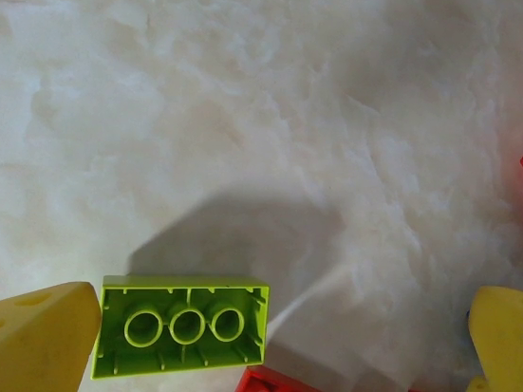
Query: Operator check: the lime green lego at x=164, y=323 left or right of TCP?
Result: To line up with the lime green lego at x=164, y=323, the gripper must shift left.
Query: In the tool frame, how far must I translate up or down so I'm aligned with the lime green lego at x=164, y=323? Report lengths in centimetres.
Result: The TCP, moving up or down in gripper coordinates to center on the lime green lego at x=164, y=323, needs to go 4.3 cm down.
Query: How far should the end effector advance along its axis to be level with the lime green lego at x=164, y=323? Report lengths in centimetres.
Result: The forward distance from the fingertips along the gripper's axis to the lime green lego at x=164, y=323 is 3.1 cm.
